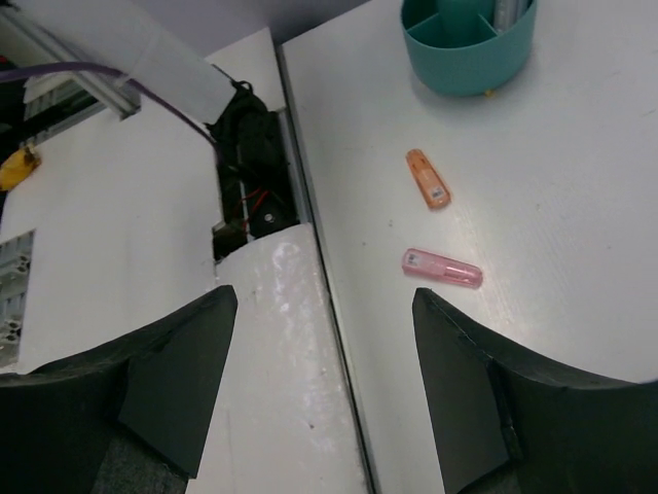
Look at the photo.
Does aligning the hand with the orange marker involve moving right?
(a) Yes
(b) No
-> a
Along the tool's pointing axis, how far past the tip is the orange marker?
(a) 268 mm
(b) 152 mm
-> a
